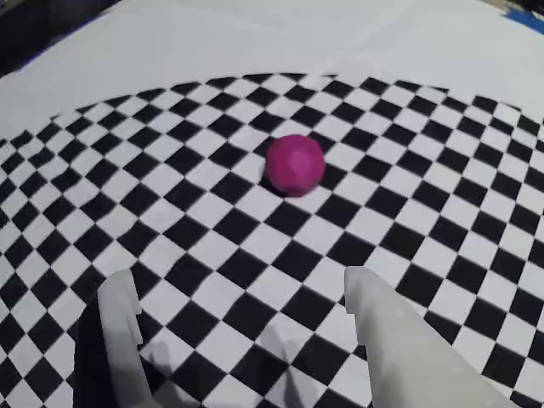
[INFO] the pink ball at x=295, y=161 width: 33 millimetres
